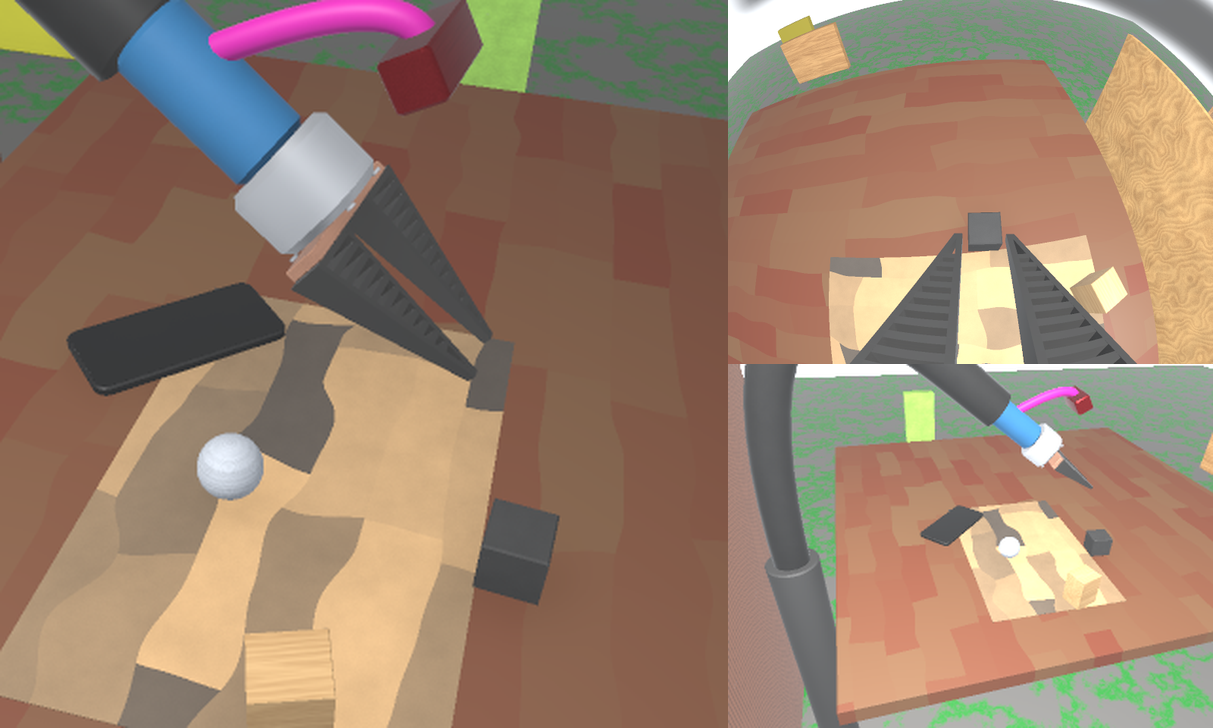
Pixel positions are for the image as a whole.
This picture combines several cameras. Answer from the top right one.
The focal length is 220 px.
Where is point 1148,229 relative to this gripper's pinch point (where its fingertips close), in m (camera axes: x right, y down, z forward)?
(0.492, 0.100, 0.343)

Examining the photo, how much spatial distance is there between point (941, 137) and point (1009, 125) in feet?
0.389

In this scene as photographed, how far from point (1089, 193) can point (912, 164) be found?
275 millimetres

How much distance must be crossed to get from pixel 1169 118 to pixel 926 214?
574mm

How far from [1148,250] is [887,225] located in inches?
26.04

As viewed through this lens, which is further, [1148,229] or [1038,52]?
[1038,52]

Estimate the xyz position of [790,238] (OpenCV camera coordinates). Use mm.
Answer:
(-285, 89, 260)

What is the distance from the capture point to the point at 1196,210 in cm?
30.6

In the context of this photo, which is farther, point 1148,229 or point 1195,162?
point 1148,229

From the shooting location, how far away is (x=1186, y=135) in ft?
1.048

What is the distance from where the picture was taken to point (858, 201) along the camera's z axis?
296 millimetres

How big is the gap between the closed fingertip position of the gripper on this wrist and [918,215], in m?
0.175

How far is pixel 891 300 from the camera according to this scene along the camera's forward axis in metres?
0.230

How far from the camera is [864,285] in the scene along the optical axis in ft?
0.777

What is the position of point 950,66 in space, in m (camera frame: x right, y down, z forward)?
(-0.047, -0.266, 0.465)

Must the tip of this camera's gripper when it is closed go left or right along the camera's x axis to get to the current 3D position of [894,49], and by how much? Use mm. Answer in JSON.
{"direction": "left", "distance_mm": 733}

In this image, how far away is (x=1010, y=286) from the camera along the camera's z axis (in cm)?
24.2

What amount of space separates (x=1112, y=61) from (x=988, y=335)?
268.2 cm

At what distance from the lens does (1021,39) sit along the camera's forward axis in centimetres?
187.6

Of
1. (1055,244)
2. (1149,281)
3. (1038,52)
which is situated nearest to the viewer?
(1055,244)

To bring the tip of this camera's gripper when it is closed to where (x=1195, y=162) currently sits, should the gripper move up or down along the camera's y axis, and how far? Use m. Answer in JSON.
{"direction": "up", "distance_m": 0.075}

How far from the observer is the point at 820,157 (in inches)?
13.24

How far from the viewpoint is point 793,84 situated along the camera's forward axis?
160.5 centimetres

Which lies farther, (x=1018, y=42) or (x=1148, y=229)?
(x=1018, y=42)

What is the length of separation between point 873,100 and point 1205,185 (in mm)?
737

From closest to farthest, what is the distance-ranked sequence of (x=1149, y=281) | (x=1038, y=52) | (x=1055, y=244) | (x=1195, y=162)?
(x=1055, y=244), (x=1195, y=162), (x=1149, y=281), (x=1038, y=52)

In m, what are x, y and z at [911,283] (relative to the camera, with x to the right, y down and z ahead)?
(-0.071, 0.123, 0.242)
